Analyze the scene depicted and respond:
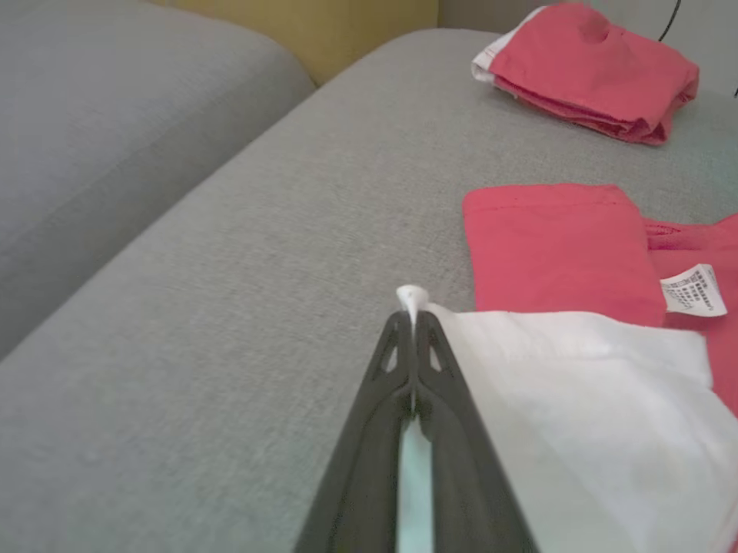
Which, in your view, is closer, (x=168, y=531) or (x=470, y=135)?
(x=168, y=531)

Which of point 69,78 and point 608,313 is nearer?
point 608,313

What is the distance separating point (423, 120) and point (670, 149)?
0.193 meters

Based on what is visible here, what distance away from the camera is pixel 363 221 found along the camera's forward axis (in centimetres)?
22.4

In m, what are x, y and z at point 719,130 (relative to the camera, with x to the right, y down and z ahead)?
(0.307, -0.130, 0.293)

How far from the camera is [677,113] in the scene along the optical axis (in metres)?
0.303

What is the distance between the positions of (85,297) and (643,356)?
0.278m

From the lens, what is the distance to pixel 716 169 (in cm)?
25.3

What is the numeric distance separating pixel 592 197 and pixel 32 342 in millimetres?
305

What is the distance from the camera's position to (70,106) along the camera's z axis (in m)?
0.370

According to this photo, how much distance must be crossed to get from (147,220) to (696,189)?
0.451 meters

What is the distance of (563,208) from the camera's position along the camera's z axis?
18.5 cm

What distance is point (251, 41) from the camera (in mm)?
483

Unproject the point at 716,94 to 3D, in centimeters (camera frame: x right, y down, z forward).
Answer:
(35.9, -19.0, 34.5)

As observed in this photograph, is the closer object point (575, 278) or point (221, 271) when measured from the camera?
point (575, 278)

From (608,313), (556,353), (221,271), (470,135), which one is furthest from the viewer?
(470,135)

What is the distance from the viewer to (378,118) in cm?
30.3

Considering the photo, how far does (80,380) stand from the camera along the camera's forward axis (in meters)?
0.182

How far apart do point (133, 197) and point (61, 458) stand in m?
0.261

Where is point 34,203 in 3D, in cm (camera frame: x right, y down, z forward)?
(-26.3, -5.7, 31.7)

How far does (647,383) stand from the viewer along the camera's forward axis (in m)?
0.117

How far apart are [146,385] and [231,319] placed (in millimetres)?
45

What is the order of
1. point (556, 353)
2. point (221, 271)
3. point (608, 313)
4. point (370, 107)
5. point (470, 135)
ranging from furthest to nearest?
point (370, 107) > point (470, 135) > point (221, 271) > point (608, 313) > point (556, 353)
